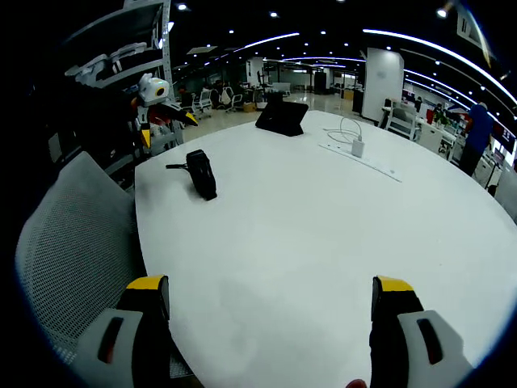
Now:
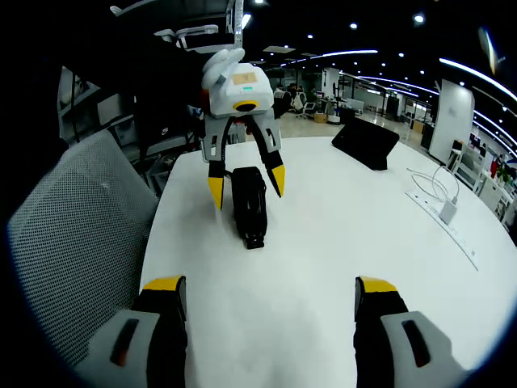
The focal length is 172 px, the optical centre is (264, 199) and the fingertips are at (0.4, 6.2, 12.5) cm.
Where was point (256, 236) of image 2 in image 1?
[210, 192]
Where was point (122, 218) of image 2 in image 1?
[110, 217]
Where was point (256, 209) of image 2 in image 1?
[206, 172]
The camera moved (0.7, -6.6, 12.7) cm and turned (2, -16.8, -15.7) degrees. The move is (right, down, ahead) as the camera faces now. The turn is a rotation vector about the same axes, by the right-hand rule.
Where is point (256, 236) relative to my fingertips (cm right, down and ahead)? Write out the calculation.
Same point in image 1: (210, 192)
Lens distortion: small
Corrected for the turn = (210, 192) rotated by (-2, 16.8, 15.7) degrees = (264, 191)
Disparity in y = 191 - 236 = -45 px
Pixels from centre = 191 - 199 = -8 px
Depth = (focal length · move down - pixels from centre · move ahead) / disparity = (172 · (-6.6) - (-8) · 12.7) / (-45) = (-1135.2 - (-101.6)) / (-45) = -1033.6 / (-45) = 23.0 cm
Right of the camera = (x - centre x) · depth / focal length = (256 - 264) · 23.0 / 172 = -1.1 cm
Down from the camera = (y - centre y) · depth / focal length = (236 - 199) · 23.0 / 172 = 4.9 cm
Offset = (right, down, depth) - fingertips = (-1.1, 4.9, 23.0) - (0.4, 6.2, 12.5) = (-1.5, -1.3, 10.5) cm
Between the fingers? no
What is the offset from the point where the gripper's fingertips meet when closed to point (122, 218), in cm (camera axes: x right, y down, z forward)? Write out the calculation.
Same point in image 1: (110, 217)
Lens distortion: too large to triangulate
Estimated depth ≈ 22.0 cm
Right of the camera ≈ -24.5 cm
Down from the camera ≈ 3.4 cm
Offset = (right, down, depth) - fingertips = (-24.5, 3.4, 22.0) - (0.4, 6.2, 12.5) = (-24.9, -2.8, 9.5) cm
Between the fingers? no
